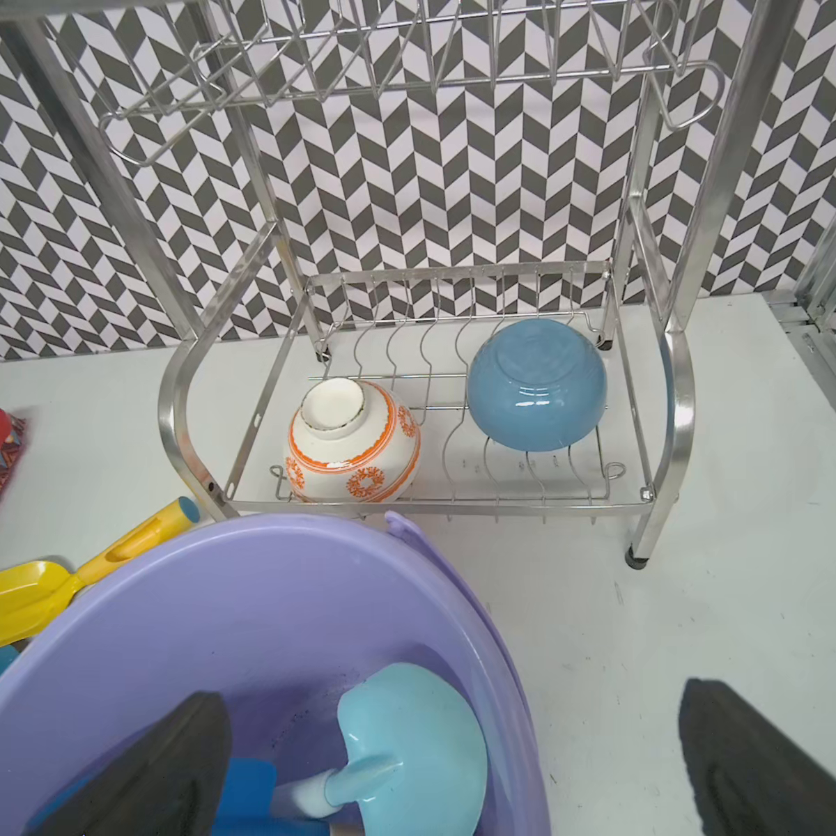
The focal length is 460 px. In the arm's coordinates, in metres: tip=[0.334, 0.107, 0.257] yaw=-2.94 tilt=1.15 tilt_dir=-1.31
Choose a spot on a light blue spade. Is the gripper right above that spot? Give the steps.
Light blue spade: pixel (415, 773)
Going straight down, the gripper lands at: (467, 776)
Error right in the picture ≈ -0.021 m
Error up in the picture ≈ 0.000 m
Picture right, in the arm's axes = (cos(yaw), sin(yaw)) = (cos(-2.94), sin(-2.94)) = (-0.980, -0.200)
Picture up, in the arm's axes = (-sin(yaw), cos(yaw)) = (0.200, -0.980)
Move = error right × picture right + error up × picture up = -0.021 × (-0.980, -0.200) + 0.000 × (0.200, -0.980) = (0.021, 0.004) m
Goal = tip + move = (0.334, 0.107) + (0.021, 0.004) = (0.355, 0.111) m
Length of the move = √(0.021² + 0.004²) = 0.021 m
Lined up (within 0.02 m)? 0.021 ≥ 0.02, so no
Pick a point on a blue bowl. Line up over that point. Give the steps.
Blue bowl: pixel (536, 373)
Going straight down, the gripper lands at: (467, 776)
Error right in the picture ≈ 0.062 m
Error up in the picture ≈ 0.233 m
Picture right, in the arm's axes = (cos(yaw), sin(yaw)) = (cos(-2.94), sin(-2.94)) = (-0.980, -0.200)
Picture up, in the arm's axes = (-sin(yaw), cos(yaw)) = (0.200, -0.980)
Move = error right × picture right + error up × picture up = 0.062 × (-0.980, -0.200) + 0.233 × (0.200, -0.980) = (-0.014, -0.241) m
Goal = tip + move = (0.334, 0.107) + (-0.014, -0.241) = (0.320, -0.134) m
Length of the move = √((-0.014)² + (-0.241)²) = 0.241 m
Lined up before the move (within 0.02 m)? 0.241 ≥ 0.02, so no
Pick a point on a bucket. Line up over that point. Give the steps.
Bucket: pixel (272, 607)
Going straight down, the gripper lands at: (467, 776)
Error right in the picture ≈ -0.092 m
Error up in the picture ≈ 0.063 m
Picture right, in the arm's axes = (cos(yaw), sin(yaw)) = (cos(-2.94), sin(-2.94)) = (-0.980, -0.200)
Picture up, in the arm's axes = (-sin(yaw), cos(yaw)) = (0.200, -0.980)
Move = error right × picture right + error up × picture up = -0.092 × (-0.980, -0.200) + 0.063 × (0.200, -0.980) = (0.103, -0.043) m
Goal = tip + move = (0.334, 0.107) + (0.103, -0.043) = (0.437, 0.064) m
Length of the move = √(0.103² + (-0.043)²) = 0.112 m
Lined up before the move (within 0.02 m)? 0.112 ≥ 0.02, so no
